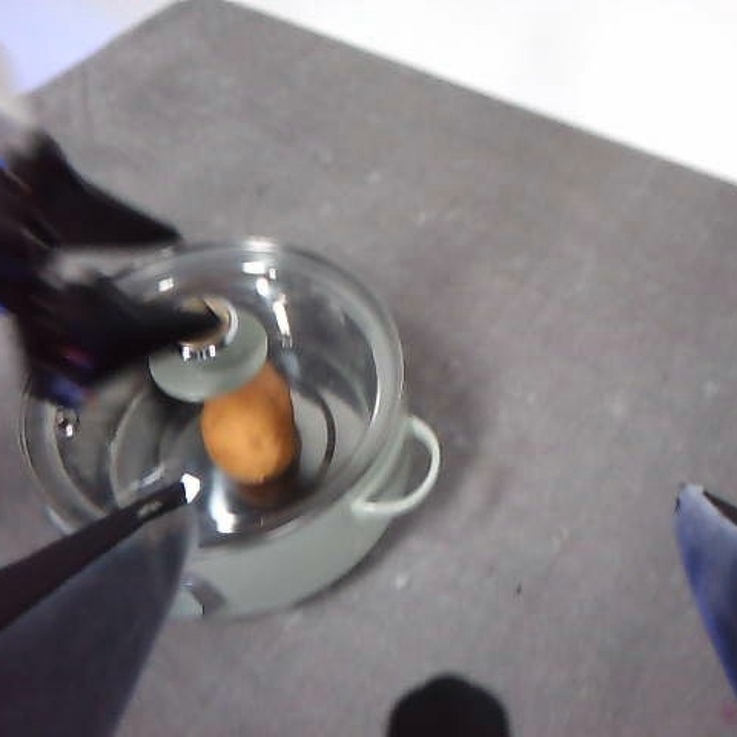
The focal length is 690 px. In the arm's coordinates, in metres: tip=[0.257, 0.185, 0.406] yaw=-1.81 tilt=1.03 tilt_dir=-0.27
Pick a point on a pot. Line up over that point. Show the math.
Pot: at (350, 538)
Going straight down, the gripper lands: below the image
Gap right in the image: about -0.035 m
Gap up in the image: about 0.124 m
Image right, in the arm's axes = (cos(yaw), sin(yaw)) = (cos(-1.81), sin(-1.81)) = (-0.237, -0.972)
Image up, in the arm's axes = (-sin(yaw), cos(yaw)) = (0.972, -0.237)
Move = gap right * image right + gap up * image up = -0.035 * (-0.237, -0.972) + 0.124 * (0.972, -0.237) = (0.129, 0.005) m
Target = tip + move = (0.257, 0.185) + (0.129, 0.005) = (0.386, 0.190) m
Distance to move = sqrt(0.129^2 + 0.005^2) = 0.129 m
Lined up before the move (within 0.02 m)? 0.129 >= 0.02, so no
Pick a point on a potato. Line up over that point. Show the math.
Potato: at (252, 432)
Going straight down, the gripper lands: below the image
Gap right in the image: about -0.107 m
Gap up in the image: about 0.188 m
Image right, in the arm's axes = (cos(yaw), sin(yaw)) = (cos(-1.81), sin(-1.81)) = (-0.237, -0.972)
Image up, in the arm's axes = (-sin(yaw), cos(yaw)) = (0.972, -0.237)
Move = gap right * image right + gap up * image up = -0.107 * (-0.237, -0.972) + 0.188 * (0.972, -0.237) = (0.208, 0.059) m
Target = tip + move = (0.257, 0.185) + (0.208, 0.059) = (0.465, 0.244) m
Distance to move = sqrt(0.208^2 + 0.059^2) = 0.216 m
Lined up before the move (within 0.02 m)? 0.216 >= 0.02, so no
